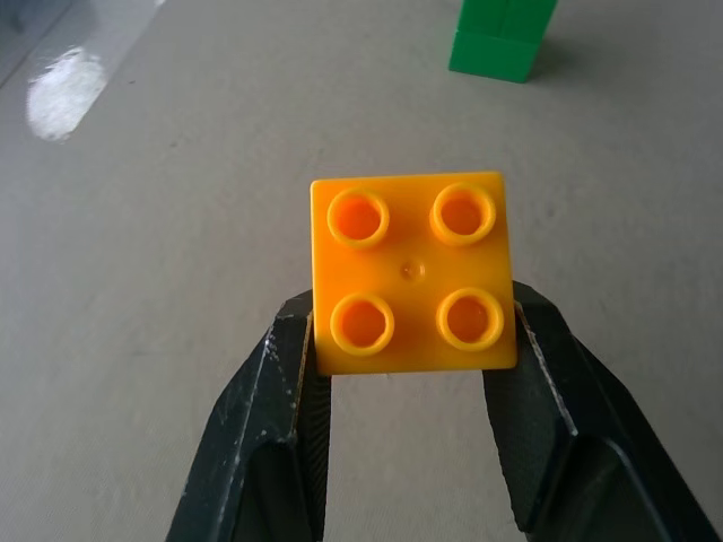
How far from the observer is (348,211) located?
0.069m

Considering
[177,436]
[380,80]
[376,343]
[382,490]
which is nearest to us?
[376,343]

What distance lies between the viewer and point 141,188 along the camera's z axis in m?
0.145

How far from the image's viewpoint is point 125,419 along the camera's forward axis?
0.386 ft

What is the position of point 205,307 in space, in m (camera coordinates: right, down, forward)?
(-0.046, 0.010, 0.130)

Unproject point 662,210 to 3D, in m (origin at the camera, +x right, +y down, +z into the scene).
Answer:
(0.096, -0.020, 0.141)

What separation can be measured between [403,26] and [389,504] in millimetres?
165

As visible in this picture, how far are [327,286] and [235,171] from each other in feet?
0.314

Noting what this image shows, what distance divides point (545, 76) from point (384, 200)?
0.417ft

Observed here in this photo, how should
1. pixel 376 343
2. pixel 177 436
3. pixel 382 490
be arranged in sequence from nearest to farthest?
1. pixel 376 343
2. pixel 382 490
3. pixel 177 436

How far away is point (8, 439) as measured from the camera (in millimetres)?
115

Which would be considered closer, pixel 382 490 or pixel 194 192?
pixel 382 490

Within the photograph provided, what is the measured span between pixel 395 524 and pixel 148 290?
0.094 meters

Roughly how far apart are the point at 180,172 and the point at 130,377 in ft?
0.223

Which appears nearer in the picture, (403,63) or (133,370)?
(133,370)

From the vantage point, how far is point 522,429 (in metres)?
0.062

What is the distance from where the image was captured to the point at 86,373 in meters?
0.122

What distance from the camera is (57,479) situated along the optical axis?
11.2 cm

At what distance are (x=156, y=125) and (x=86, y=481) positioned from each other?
0.373 feet

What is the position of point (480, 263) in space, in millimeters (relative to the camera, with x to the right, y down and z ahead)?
(18, -1, 68)

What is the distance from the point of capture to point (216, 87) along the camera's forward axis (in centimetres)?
16.2

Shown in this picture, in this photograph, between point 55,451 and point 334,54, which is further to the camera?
point 334,54

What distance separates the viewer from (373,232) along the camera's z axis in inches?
2.74
